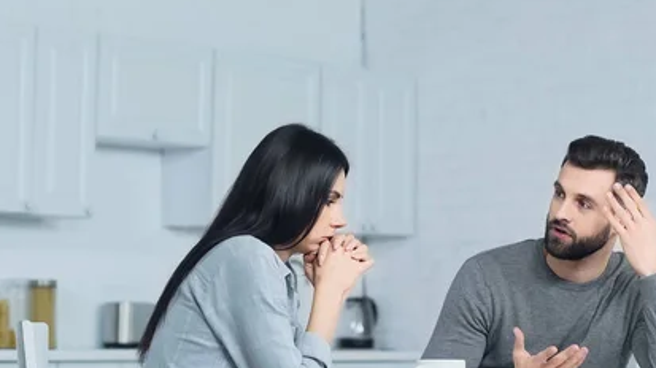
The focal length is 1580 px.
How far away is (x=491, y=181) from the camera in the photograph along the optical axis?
6.24m

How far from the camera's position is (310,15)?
6677 millimetres

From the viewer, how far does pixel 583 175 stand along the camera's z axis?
3.62 m

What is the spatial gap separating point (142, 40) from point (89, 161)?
51cm

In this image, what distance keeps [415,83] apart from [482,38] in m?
0.39

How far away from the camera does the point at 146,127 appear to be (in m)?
5.79

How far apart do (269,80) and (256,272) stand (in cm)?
350

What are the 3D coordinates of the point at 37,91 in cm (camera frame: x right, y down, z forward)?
(-101, -32, 546)

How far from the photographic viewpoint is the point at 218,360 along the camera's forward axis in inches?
107

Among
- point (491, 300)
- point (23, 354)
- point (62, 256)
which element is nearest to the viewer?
point (23, 354)

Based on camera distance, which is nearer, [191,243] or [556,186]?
[556,186]

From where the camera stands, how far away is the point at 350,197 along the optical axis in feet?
20.9

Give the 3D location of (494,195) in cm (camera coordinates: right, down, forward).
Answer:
(65, 5, 621)

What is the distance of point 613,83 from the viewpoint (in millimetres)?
5812

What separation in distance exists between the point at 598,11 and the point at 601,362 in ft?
8.80

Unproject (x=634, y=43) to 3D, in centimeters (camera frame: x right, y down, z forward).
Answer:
(111, -51, 576)

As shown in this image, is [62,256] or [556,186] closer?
[556,186]

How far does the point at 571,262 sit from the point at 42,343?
1373 millimetres

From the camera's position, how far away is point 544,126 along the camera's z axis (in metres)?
6.07

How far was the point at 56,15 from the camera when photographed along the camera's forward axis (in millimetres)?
5871

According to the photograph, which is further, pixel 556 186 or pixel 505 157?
pixel 505 157

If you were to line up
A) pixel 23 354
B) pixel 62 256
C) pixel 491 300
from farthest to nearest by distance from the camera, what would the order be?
1. pixel 62 256
2. pixel 491 300
3. pixel 23 354

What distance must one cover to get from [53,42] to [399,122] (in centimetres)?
165
